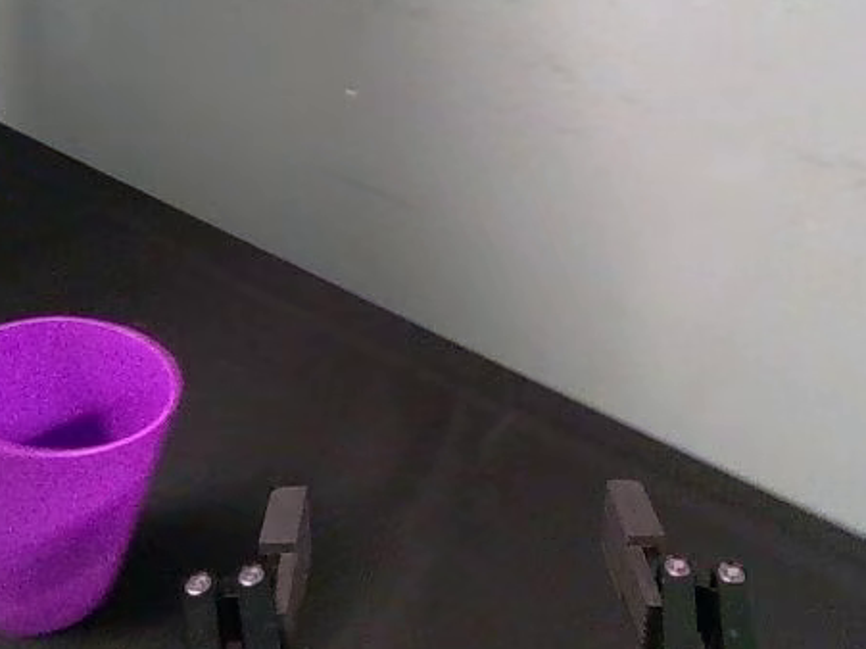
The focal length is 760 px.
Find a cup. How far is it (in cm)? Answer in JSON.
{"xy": [52, 408], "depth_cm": 24.9}
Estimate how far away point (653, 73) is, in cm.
65.4
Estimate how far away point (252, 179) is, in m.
0.84
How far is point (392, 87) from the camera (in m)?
0.75
